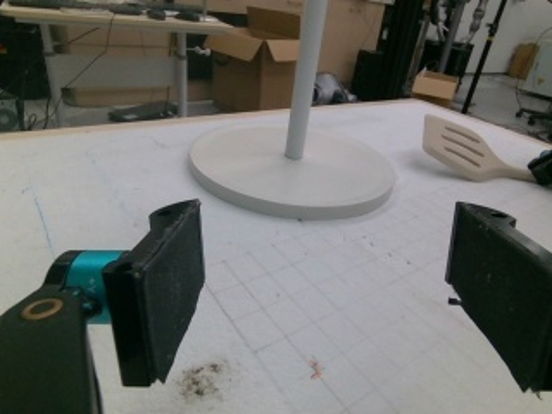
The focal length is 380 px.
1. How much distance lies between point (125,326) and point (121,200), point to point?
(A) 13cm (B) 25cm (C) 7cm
B
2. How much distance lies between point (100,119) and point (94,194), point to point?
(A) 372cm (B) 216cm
B
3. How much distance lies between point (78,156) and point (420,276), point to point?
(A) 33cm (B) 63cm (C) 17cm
A
